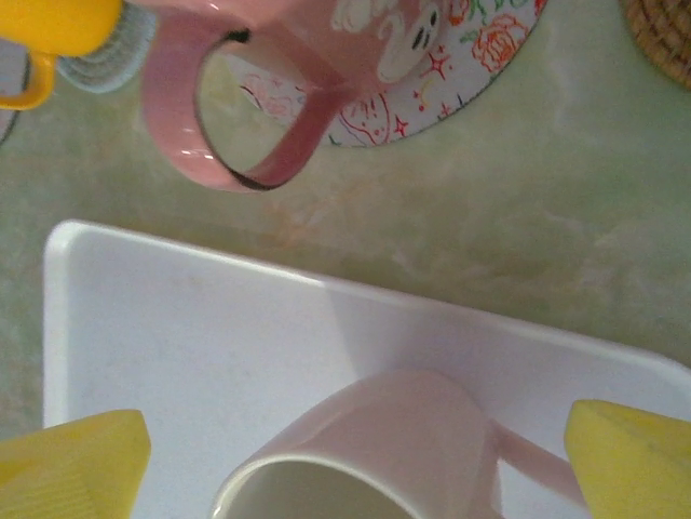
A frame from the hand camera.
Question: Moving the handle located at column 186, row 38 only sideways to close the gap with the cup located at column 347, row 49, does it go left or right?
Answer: Right

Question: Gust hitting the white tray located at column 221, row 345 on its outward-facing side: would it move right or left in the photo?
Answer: Right

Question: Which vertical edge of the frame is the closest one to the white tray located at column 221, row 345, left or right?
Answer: Left

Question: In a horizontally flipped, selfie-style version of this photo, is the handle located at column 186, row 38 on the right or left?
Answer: Right

